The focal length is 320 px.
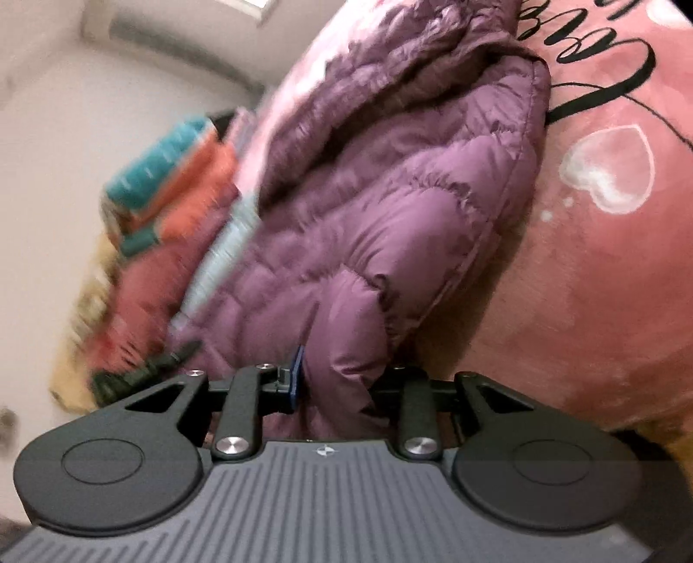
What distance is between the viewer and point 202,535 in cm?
3.9

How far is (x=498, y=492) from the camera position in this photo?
0.150 feet

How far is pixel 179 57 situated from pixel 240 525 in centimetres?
292.3

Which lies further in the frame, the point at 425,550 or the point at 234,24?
the point at 234,24

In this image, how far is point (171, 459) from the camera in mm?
53

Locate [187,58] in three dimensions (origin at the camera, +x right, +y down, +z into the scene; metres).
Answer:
(-1.209, -1.837, 1.892)

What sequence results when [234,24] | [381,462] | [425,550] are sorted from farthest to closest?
[234,24] → [381,462] → [425,550]

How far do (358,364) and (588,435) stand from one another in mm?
67

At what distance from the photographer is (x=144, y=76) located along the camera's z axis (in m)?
1.962

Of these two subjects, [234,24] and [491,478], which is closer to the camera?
[491,478]

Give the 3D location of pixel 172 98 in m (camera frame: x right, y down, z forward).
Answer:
(-1.403, -1.596, 2.122)

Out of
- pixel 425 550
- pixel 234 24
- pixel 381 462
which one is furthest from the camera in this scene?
pixel 234 24

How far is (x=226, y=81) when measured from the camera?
2121 millimetres

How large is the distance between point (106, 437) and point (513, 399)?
103mm

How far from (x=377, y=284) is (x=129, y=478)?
90 mm

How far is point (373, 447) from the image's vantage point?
6.4 cm

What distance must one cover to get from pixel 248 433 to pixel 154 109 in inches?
110.73

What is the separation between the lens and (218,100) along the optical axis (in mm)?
2272

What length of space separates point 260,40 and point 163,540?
2.621 meters

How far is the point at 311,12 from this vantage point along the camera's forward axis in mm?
1579

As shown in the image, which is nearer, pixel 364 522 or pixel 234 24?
pixel 364 522

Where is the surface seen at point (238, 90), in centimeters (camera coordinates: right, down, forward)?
(-81.7, -162.6, 220.9)

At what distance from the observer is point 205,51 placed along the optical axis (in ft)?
6.116
